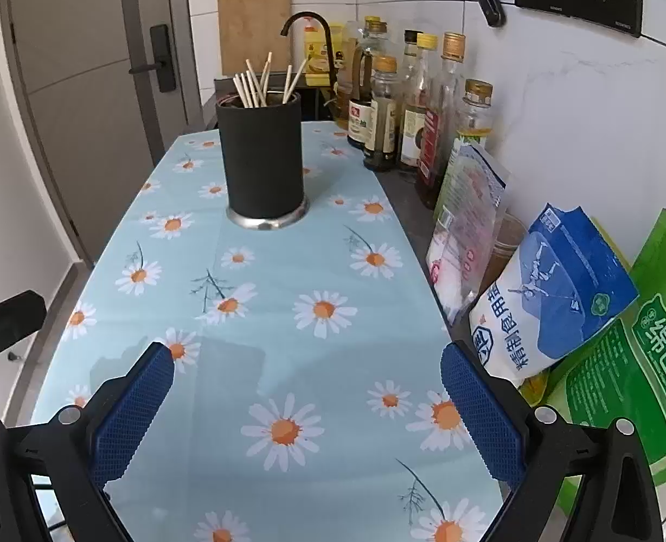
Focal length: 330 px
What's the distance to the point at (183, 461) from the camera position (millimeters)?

Somewhere near 216mm.

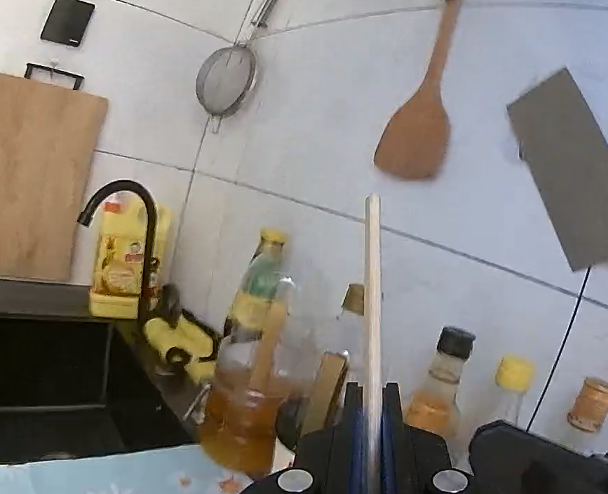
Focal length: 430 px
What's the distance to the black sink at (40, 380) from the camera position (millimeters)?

Somewhere near 696mm.

